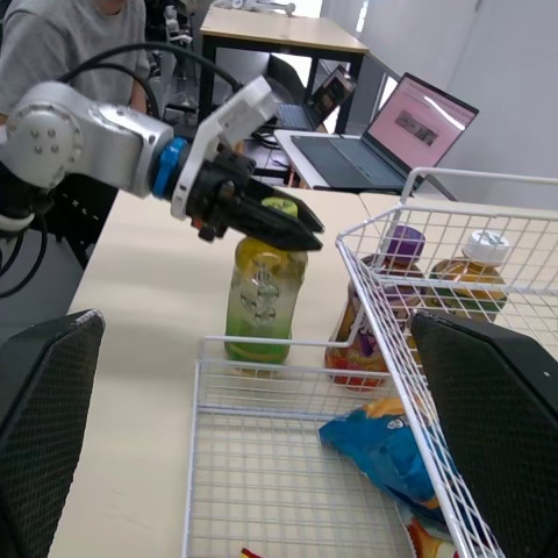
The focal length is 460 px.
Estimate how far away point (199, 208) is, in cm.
35.7
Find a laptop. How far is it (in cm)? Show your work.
Location: (421, 121)
Opposite edges: (323, 177), (459, 100)
Apparent size = √((459 − 323)² + (177 − 100)²) = 156 px
Real size ≈ 39.3 cm
Distance from the camera = focal length × real size / apparent size = 460 × 39.3 / 156 = 115.9 cm
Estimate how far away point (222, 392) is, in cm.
41.8
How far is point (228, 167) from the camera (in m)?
0.353
